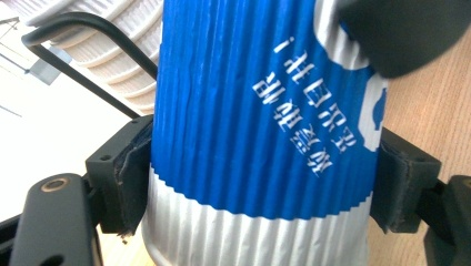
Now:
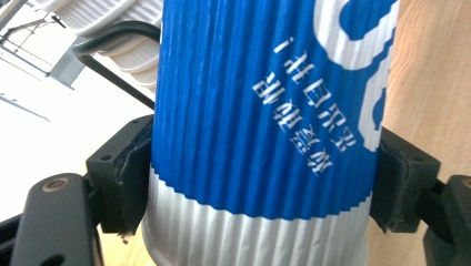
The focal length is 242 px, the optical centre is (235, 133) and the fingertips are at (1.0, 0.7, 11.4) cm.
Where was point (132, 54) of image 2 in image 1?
[85, 47]
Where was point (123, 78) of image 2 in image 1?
[82, 73]
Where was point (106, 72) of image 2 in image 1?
[62, 66]
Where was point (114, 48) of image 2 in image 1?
[65, 39]
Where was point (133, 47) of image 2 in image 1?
[85, 39]
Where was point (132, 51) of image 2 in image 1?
[84, 44]
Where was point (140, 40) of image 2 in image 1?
[91, 33]
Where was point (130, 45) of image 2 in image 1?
[81, 38]
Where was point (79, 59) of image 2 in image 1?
[31, 50]
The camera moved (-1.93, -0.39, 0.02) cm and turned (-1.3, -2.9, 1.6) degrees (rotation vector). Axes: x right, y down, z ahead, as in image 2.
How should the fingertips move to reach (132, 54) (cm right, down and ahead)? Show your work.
Same point in image 1: (85, 47)
Lens distortion: small
Corrected for the turn = (85, 47) rotated by (1.3, 2.9, -1.6) degrees = (98, 47)
Parallax in x = 98 - 132 = -34 px
Pixels from centre = 98 - 235 = -137 px
Depth = (focal length × move right - pixels from centre × move ahead) / parallax = (242 × (-1.93) - (-137) × 0.02) / (-34) = (-467.06 - (-2.74)) / (-34) = -464.32 / (-34) = 13.7 cm
Right of the camera = (x - centre x) × depth / focal length = (132 - 235) × 13.7 / 242 = -5.8 cm
Down from the camera = (y - centre y) × depth / focal length = (54 - 133) × 13.7 / 242 = -4.5 cm
Offset = (right, down, depth) - fingertips = (-5.8, -4.5, 13.7) - (1.0, 0.7, 11.4) = (-6.8, -5.2, 2.3) cm
Between the fingers? no
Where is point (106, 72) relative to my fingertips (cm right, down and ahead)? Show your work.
Same point in image 1: (62, 66)
Lens distortion: small
Corrected for the turn = (62, 66) rotated by (1.3, 2.9, -1.6) degrees = (77, 67)
Parallax in x = 77 - 106 = -29 px
Pixels from centre = 77 - 235 = -158 px
Depth = (focal length × move right - pixels from centre × move ahead) / parallax = (242 × (-1.93) - (-158) × 0.02) / (-29) = (-467.06 - (-3.16)) / (-29) = -463.9 / (-29) = 16.0 cm
Right of the camera = (x - centre x) × depth / focal length = (106 - 235) × 16.0 / 242 = -8.5 cm
Down from the camera = (y - centre y) × depth / focal length = (72 - 133) × 16.0 / 242 = -4.0 cm
Offset = (right, down, depth) - fingertips = (-8.5, -4.0, 16.0) - (1.0, 0.7, 11.4) = (-9.5, -4.7, 4.6) cm
Between the fingers? no
